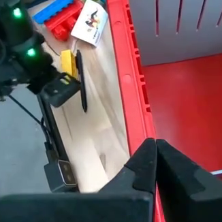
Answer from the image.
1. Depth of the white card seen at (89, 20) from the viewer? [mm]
around 448 mm
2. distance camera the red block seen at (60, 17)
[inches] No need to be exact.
around 18 in
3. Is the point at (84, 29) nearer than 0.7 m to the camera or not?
yes
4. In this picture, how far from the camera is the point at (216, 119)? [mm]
around 324 mm
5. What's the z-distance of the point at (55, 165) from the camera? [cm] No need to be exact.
around 36 cm
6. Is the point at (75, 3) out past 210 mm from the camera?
yes
